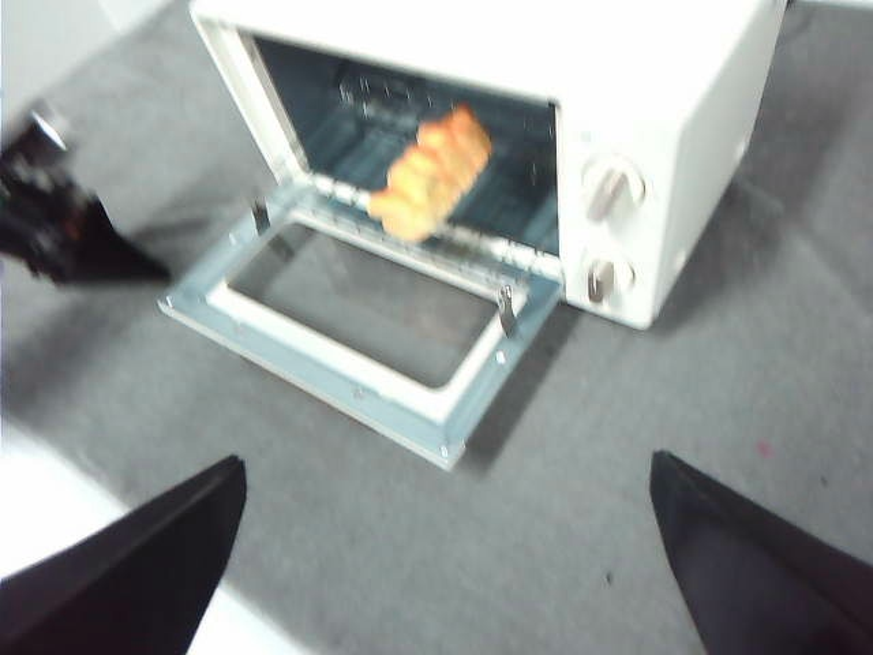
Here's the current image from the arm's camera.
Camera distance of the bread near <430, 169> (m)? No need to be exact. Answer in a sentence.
The estimated depth of the bread near <430, 169> from the camera is 0.43 metres.
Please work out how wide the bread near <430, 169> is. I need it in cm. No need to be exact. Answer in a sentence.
The real width of the bread near <430, 169> is roughly 5 centimetres.
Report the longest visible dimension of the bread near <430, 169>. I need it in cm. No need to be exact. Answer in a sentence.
The overall length of the bread near <430, 169> works out to 11 centimetres.
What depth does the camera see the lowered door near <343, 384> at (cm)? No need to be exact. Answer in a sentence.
The distance between the lens and the lowered door near <343, 384> is 45 centimetres.
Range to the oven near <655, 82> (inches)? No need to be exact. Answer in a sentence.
From the viewpoint of this photo, the oven near <655, 82> is 12 inches away.
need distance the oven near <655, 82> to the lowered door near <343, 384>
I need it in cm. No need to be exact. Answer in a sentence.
distance from the oven near <655, 82> to the lowered door near <343, 384> is roughly 28 centimetres
